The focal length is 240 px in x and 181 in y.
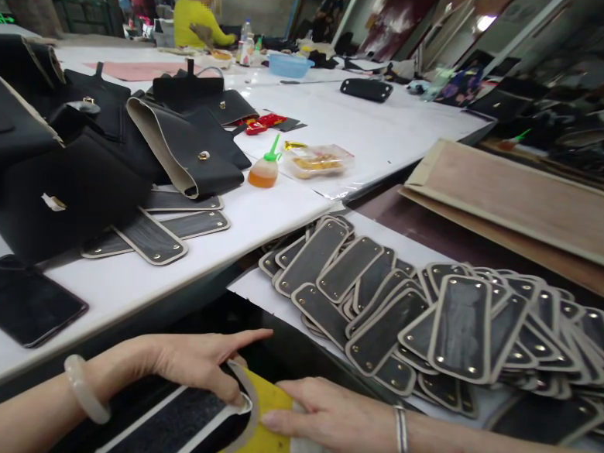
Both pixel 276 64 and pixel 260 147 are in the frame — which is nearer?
pixel 260 147

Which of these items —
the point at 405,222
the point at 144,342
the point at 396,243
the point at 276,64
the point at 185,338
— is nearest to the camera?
the point at 144,342

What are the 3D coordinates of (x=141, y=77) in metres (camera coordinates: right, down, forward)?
(-0.616, -0.779, 0.825)

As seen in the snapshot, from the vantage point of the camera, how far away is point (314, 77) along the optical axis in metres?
1.470

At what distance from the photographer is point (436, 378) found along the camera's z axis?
447 millimetres

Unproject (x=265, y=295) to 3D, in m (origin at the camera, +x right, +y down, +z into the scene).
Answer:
(-0.066, 0.167, 0.432)

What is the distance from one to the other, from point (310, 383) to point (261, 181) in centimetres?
45.5

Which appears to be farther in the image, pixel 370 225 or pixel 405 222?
pixel 405 222

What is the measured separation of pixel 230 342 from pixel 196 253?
6.83 inches

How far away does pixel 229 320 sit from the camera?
953 mm

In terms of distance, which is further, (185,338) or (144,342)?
(185,338)

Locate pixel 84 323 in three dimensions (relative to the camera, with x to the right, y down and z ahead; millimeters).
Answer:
(-255, 156, 222)

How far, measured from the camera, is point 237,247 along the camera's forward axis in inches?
15.65

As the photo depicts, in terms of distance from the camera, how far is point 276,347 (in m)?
0.788

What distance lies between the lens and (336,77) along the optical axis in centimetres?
161.7

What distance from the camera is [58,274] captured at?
241 millimetres

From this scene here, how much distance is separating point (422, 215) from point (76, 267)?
848mm

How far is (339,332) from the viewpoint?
42.6cm

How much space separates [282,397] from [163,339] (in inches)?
5.57

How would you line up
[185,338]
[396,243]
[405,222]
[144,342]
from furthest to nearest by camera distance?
[405,222] → [396,243] → [185,338] → [144,342]

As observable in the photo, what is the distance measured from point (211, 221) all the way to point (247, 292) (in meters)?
0.184

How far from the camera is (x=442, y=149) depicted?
1041 mm

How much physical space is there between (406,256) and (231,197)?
447 mm
